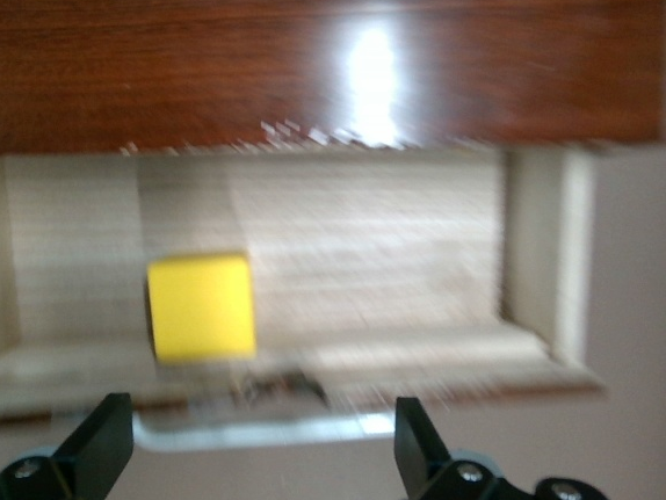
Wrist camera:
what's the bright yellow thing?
it's a yellow block.
Work out how far left or right the yellow block at pixel 203,308 is from the claw. I need it in centimeters.
left 3.9
If the gripper moves 6 cm in the direction it points, is it still short of the yellow block at pixel 203,308, or not? (yes/no)
yes
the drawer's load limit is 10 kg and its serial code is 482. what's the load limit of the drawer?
the drawer's load limit is 10 kg.
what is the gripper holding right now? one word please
nothing
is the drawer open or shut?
the drawer is open.
